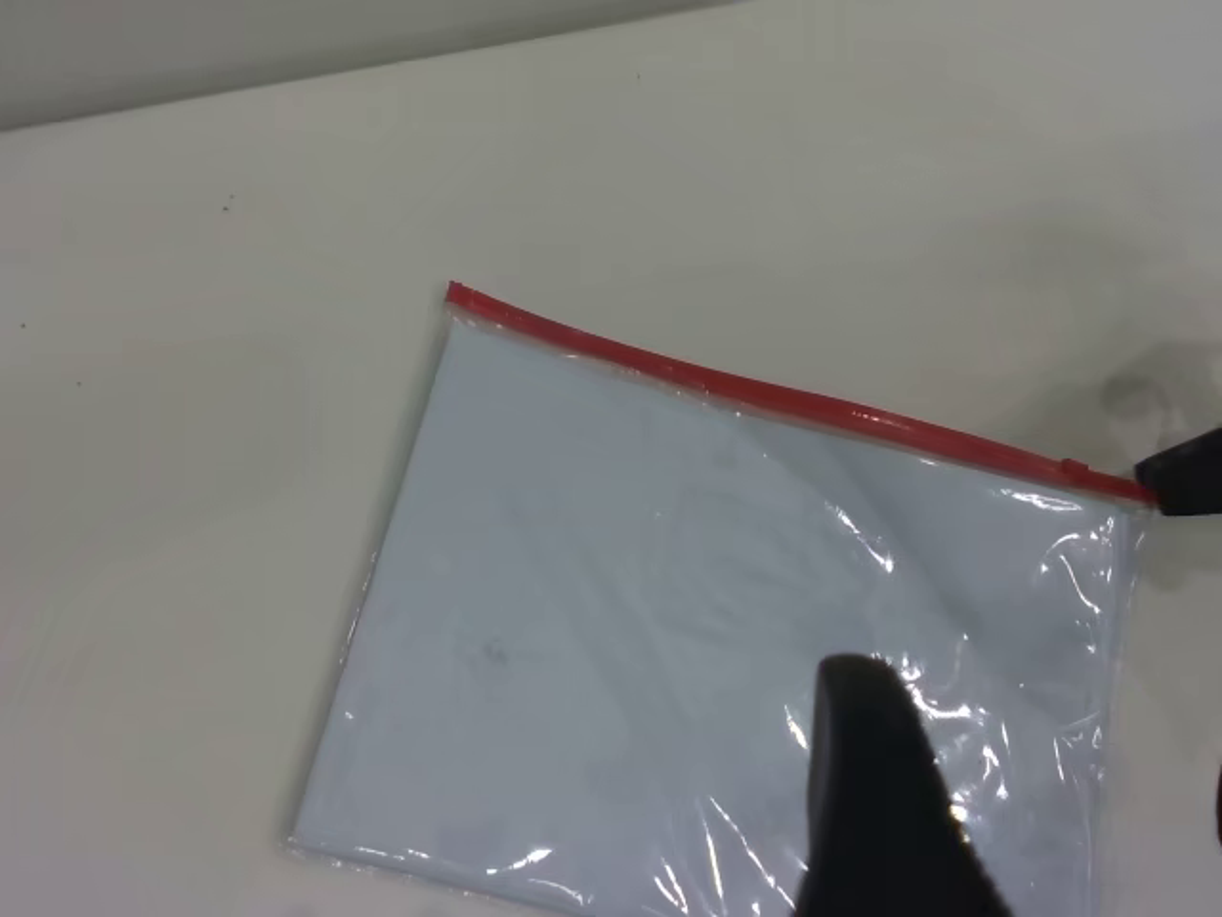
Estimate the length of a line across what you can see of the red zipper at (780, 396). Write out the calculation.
Real span ≈ 32.5 cm
Edge pixels: (448, 300), (1150, 503)
Span in pixels = √((1150 − 448)² + (503 − 300)²) = 731 px
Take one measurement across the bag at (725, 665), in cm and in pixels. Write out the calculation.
Real span ≈ 30.2 cm
Edge pixels: (373, 564), (1100, 773)
Span in pixels = √((1100 − 373)² + (773 − 564)²) = 756 px
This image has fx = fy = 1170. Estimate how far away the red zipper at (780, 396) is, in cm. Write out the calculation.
Distance from the camera = focal length × real span ÷ span in pixels = 1170 × 32.5 ÷ 731 = 52.0 cm
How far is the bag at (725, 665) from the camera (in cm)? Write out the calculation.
Distance from the camera = focal length × real span ÷ span in pixels = 1170 × 30.2 ÷ 756 = 46.7 cm
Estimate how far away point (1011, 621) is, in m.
0.500
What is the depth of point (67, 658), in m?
0.399
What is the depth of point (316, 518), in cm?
44.5
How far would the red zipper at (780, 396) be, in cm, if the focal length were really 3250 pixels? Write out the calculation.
Distance from the camera = focal length × real span ÷ span in pixels = 3250 × 32.5 ÷ 731 = 144.5 cm
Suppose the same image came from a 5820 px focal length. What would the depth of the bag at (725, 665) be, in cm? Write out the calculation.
Distance from the camera = focal length × real span ÷ span in pixels = 5820 × 30.2 ÷ 756 = 232.5 cm
